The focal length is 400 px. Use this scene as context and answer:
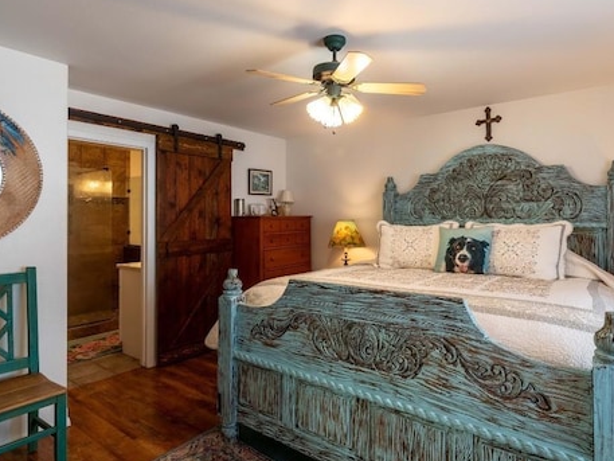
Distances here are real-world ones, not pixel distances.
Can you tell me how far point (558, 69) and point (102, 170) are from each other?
5.45 metres

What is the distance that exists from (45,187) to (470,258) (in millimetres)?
2861

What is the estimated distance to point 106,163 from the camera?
5652 mm

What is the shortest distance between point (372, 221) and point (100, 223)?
3851mm

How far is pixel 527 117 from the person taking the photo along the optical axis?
10.8 feet

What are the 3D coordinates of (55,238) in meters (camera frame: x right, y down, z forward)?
(-1.57, 0.05, 2.53)

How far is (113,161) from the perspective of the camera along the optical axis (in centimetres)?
572

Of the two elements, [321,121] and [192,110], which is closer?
[321,121]

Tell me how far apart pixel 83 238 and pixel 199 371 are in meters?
3.11

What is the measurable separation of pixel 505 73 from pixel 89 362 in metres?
4.24

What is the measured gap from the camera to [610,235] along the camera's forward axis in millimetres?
2907

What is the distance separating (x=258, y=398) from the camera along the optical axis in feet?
7.30

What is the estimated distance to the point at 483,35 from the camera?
7.00ft

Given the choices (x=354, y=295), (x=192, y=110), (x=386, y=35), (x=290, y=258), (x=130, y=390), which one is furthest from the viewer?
(x=290, y=258)

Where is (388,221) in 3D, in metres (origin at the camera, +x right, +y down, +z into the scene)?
(0.83, -0.10, 3.97)

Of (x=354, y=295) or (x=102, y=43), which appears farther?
(x=102, y=43)

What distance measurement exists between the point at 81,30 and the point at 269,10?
3.45 feet

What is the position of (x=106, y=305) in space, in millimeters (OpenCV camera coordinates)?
(-2811, 1058, 5655)

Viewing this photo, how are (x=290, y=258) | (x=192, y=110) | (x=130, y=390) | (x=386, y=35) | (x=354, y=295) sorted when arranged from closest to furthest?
(x=354, y=295) → (x=386, y=35) → (x=130, y=390) → (x=192, y=110) → (x=290, y=258)

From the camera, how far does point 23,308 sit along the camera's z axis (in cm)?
240

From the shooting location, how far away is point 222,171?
13.6ft

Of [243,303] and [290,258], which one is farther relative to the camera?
[290,258]

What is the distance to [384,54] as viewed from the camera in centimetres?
238
